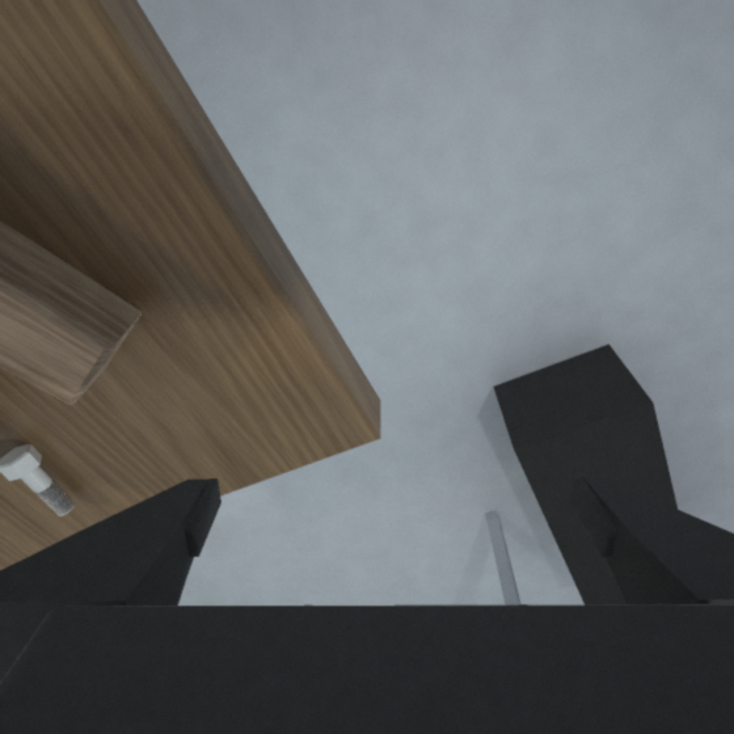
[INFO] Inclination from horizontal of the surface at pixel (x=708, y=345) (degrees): 0
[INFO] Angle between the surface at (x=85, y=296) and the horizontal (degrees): 90
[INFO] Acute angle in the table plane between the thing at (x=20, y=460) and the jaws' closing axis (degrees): 72
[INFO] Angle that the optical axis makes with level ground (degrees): 56
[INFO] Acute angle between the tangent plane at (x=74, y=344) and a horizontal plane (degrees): 0
